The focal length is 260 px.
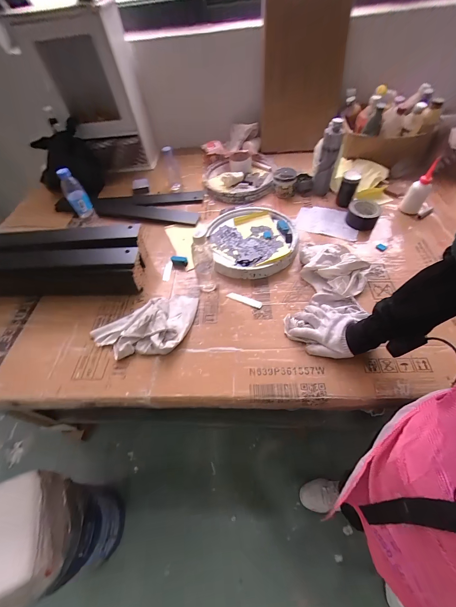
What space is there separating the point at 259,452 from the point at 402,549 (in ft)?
2.346

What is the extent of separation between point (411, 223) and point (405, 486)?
2.502 feet

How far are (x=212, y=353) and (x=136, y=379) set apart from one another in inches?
6.94

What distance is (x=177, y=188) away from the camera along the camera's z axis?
1.056 m

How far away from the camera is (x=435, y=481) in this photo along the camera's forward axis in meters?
0.329

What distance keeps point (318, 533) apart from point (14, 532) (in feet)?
3.044

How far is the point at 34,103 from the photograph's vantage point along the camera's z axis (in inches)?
38.24

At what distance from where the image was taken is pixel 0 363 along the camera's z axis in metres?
0.624

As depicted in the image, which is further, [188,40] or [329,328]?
[188,40]

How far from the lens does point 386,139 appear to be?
0.948m

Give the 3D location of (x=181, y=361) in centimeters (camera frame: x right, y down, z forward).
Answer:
(-10.7, 13.4, 59.8)

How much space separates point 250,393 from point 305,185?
0.741 metres

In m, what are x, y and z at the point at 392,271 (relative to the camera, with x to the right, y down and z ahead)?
(0.441, -0.085, 0.699)

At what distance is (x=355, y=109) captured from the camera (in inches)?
36.48

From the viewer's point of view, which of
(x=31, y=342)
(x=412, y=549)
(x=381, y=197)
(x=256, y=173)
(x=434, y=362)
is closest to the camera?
(x=412, y=549)

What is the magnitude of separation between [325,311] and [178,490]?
0.928 m

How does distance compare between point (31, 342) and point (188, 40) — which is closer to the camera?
point (31, 342)

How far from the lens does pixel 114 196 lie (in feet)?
3.396

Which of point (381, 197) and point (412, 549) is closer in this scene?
point (412, 549)

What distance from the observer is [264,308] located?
674 millimetres

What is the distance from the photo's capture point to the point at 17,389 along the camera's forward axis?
0.577 m

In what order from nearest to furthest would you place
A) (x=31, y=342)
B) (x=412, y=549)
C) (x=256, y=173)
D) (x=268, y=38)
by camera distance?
(x=412, y=549)
(x=31, y=342)
(x=268, y=38)
(x=256, y=173)

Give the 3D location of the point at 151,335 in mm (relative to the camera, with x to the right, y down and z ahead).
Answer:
(-181, 75, 617)
